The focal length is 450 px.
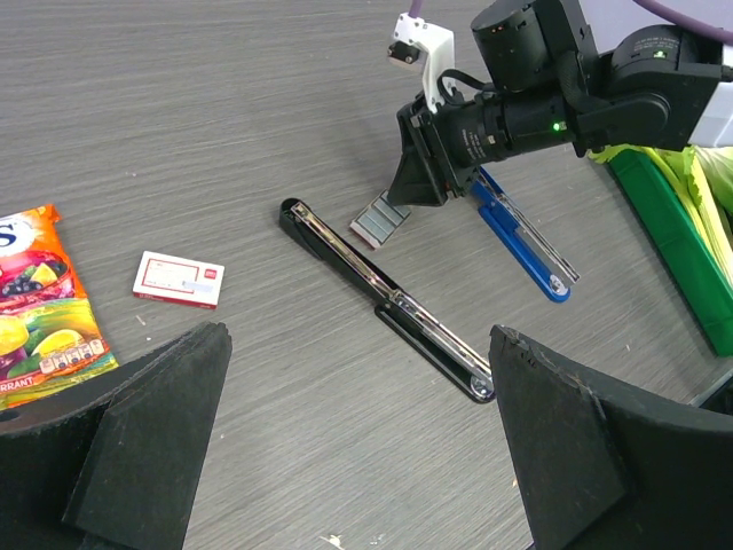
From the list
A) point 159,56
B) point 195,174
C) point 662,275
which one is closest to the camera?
point 195,174

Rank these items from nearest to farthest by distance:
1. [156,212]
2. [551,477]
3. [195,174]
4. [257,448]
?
[551,477]
[257,448]
[156,212]
[195,174]

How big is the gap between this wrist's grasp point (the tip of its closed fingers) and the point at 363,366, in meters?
0.29

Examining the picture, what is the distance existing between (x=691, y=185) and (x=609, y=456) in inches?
26.66

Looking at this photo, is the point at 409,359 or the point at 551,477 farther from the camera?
the point at 409,359

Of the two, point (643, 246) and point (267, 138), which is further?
point (643, 246)

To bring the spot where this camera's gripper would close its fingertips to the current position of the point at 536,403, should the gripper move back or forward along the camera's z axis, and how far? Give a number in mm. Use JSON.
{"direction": "back", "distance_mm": 40}

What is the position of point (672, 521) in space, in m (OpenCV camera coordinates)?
(0.045, 0.036, 0.065)

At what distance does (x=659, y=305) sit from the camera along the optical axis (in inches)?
24.06

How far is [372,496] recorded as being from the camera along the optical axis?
1.272ft

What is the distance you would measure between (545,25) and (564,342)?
1.144ft

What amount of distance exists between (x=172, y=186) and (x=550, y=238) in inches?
17.99

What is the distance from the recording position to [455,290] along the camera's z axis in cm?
50.2

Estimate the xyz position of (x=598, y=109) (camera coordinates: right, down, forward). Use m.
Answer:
(0.166, -0.121, 0.321)

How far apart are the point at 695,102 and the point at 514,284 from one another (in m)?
0.28

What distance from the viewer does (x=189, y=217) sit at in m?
0.43

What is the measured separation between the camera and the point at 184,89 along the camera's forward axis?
48.0 centimetres

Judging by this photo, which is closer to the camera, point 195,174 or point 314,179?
point 195,174

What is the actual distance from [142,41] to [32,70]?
11.1 cm

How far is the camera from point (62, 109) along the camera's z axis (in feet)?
1.39

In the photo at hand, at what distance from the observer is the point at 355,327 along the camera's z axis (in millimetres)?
443

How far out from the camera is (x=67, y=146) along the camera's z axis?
0.41 meters

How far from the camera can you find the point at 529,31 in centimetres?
31.5

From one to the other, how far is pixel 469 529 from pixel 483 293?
0.24 m

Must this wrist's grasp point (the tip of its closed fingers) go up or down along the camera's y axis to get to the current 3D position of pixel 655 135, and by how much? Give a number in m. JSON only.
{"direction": "up", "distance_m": 0.119}

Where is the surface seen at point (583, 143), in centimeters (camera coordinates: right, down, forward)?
(16.9, -10.5, 34.9)

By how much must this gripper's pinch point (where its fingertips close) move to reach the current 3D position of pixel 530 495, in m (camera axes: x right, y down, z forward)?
(0.045, 0.037, -0.037)
